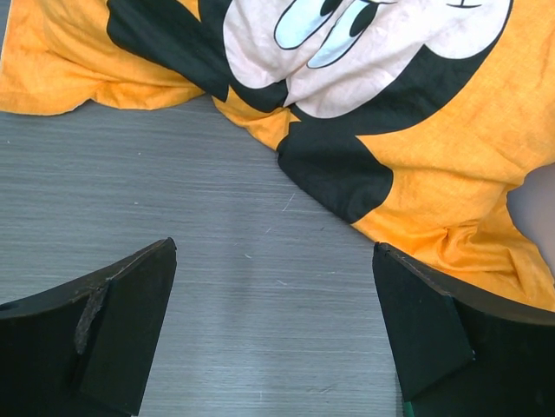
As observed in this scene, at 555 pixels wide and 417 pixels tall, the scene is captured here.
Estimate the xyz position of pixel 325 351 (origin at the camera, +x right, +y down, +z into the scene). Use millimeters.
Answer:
(50, 152, 360)

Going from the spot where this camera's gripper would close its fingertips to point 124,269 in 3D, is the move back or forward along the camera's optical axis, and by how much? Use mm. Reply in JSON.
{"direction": "back", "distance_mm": 45}

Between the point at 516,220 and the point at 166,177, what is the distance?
43.7 centimetres

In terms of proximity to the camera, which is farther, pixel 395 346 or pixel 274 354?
pixel 274 354

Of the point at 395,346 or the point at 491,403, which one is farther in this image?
the point at 395,346

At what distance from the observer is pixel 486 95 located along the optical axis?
0.952 feet

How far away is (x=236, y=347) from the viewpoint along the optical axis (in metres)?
0.353

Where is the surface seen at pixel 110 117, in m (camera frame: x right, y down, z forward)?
(-0.212, -0.114, 0.425)

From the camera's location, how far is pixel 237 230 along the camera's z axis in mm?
393

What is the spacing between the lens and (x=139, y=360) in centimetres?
11.1

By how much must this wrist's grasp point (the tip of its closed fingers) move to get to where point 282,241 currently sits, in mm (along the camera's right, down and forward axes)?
(7, 21, 244)

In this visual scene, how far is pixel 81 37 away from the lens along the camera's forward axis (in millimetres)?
393

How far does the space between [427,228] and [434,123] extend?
0.120 m

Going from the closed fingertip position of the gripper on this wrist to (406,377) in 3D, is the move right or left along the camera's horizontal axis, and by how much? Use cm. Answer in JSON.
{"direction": "right", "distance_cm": 4.4}

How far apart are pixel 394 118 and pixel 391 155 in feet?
0.119

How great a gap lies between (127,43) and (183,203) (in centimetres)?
18.3

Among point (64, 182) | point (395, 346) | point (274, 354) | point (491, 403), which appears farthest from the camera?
point (64, 182)

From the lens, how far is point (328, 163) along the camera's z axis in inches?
14.90

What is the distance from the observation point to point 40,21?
0.417 m

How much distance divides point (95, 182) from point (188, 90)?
160mm

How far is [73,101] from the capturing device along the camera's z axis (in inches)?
16.48

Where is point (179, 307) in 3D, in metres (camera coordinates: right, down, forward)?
(-0.105, 0.105, 0.360)

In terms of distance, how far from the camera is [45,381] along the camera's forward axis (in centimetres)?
6.9

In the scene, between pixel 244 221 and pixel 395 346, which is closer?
pixel 395 346

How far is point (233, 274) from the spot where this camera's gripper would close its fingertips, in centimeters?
23.9

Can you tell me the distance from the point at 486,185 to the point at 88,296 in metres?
0.359

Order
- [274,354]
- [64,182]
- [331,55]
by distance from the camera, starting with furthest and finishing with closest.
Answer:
[64,182], [274,354], [331,55]
